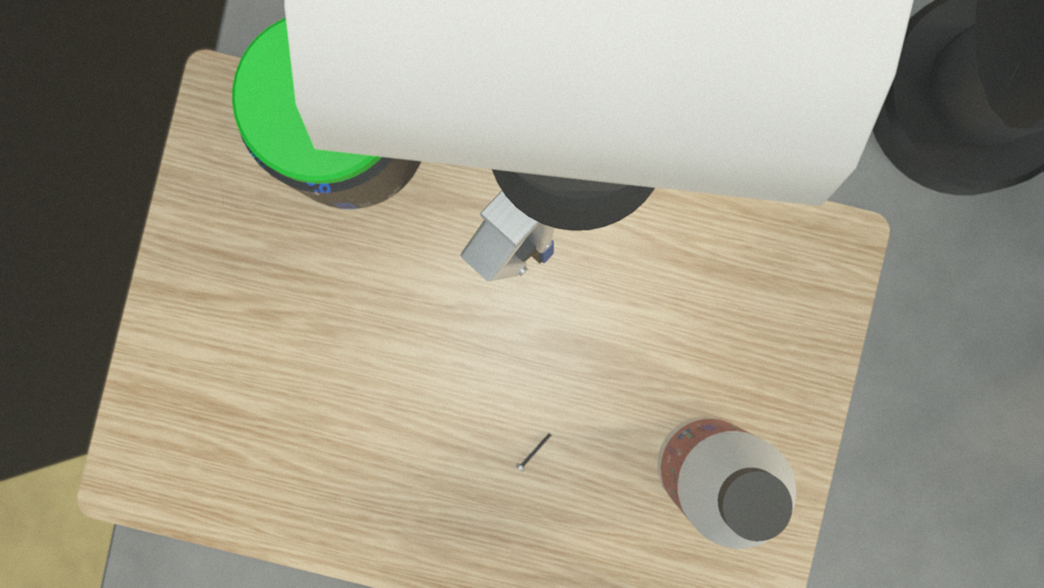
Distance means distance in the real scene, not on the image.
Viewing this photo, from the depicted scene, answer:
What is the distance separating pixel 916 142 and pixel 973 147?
0.030 metres

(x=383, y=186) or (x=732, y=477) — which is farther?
(x=383, y=186)

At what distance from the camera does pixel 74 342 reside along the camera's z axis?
1240 millimetres

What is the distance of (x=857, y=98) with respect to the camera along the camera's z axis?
7.74 inches

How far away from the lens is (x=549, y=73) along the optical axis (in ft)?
0.651

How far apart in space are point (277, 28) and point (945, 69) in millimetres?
329

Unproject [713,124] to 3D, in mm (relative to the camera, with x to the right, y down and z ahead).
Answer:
(36, -32, 204)

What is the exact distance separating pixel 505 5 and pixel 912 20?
0.441 metres

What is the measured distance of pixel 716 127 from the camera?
205 millimetres

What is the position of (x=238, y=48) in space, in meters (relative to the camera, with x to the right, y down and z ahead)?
(-0.158, -0.137, 0.599)

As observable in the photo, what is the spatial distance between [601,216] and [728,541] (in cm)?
20.2

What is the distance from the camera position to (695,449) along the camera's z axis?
20.04 inches

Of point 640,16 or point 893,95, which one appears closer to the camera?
point 640,16

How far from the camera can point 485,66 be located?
0.198 meters

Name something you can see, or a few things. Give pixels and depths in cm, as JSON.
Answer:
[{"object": "bottle", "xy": [727, 482], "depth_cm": 46.8}]

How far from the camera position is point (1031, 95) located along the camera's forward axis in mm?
428

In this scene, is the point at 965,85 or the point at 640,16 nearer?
the point at 640,16

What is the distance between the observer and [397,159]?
1.707ft
